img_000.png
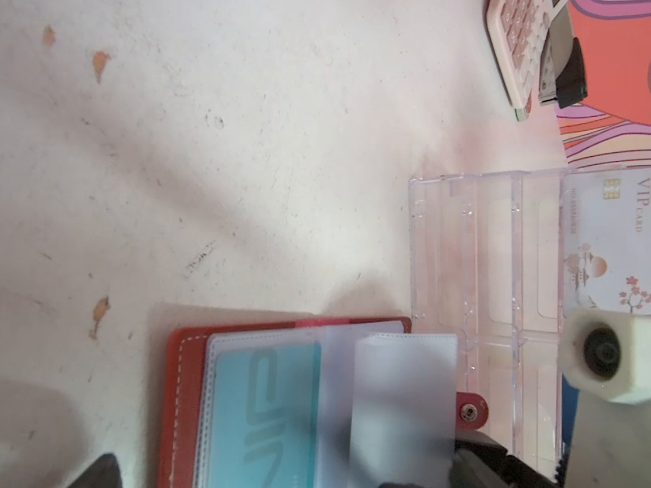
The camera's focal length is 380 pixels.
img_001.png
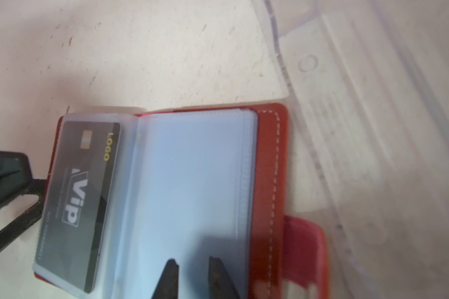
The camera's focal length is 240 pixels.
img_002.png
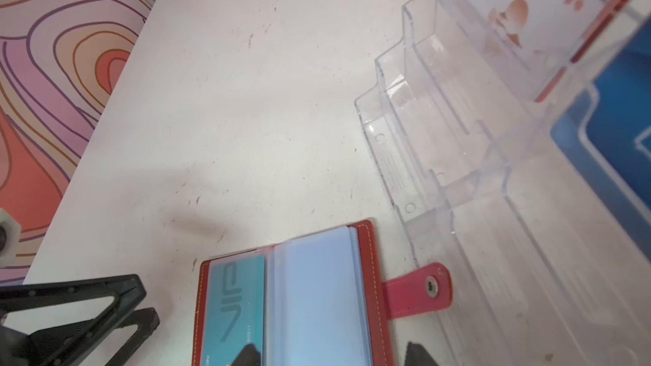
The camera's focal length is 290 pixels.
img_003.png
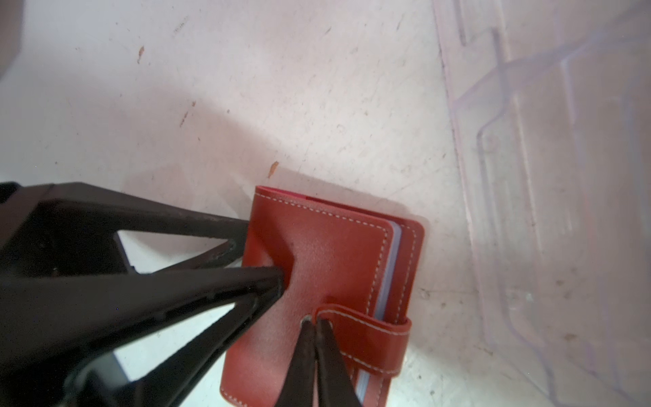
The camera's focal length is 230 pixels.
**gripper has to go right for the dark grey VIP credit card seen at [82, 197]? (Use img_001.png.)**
nope

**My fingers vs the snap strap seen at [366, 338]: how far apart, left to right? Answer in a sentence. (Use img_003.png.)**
The horizontal offset in the image from the tool tip to the snap strap seen at [366, 338] is 0.023 m to the right.

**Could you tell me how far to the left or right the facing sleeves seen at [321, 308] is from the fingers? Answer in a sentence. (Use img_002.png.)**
To be in line with the facing sleeves seen at [321, 308], the fingertips should slide 0.003 m to the left.

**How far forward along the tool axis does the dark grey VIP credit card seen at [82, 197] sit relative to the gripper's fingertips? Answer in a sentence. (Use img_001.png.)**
The approach-axis offset between the TCP and the dark grey VIP credit card seen at [82, 197] is 0.047 m.

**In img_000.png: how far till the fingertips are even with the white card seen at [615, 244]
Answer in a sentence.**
The axial distance from the jaws to the white card seen at [615, 244] is 0.161 m.

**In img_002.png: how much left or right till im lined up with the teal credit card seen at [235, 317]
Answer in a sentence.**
I need to move sideways to line up with the teal credit card seen at [235, 317], and the move is 0.069 m to the left.

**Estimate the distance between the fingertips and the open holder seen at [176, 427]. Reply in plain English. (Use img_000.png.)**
Distance from the fingertips to the open holder seen at [176, 427]: 0.039 m.

